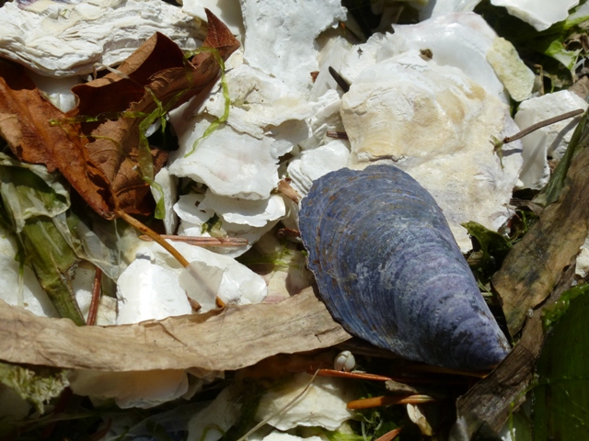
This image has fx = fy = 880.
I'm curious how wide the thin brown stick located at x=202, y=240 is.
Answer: 0.2cm
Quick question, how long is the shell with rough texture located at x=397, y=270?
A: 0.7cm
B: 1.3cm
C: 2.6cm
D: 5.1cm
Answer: D
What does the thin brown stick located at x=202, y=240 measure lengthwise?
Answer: 2.4cm
